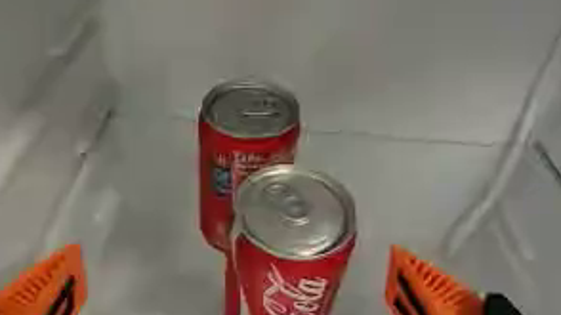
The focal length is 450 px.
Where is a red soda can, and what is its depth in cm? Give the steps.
Pixel: (296, 220)
Edge pixels: (233, 266), (346, 266)
Apparent size = 346 - 233 = 113 px
True size ~ 4.9 cm
Depth = focal length * true size / apparent size = 450 * 4.9 / 113 = 19.5 cm
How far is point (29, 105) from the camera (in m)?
0.27
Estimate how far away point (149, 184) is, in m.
0.48
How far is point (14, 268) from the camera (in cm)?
26.8
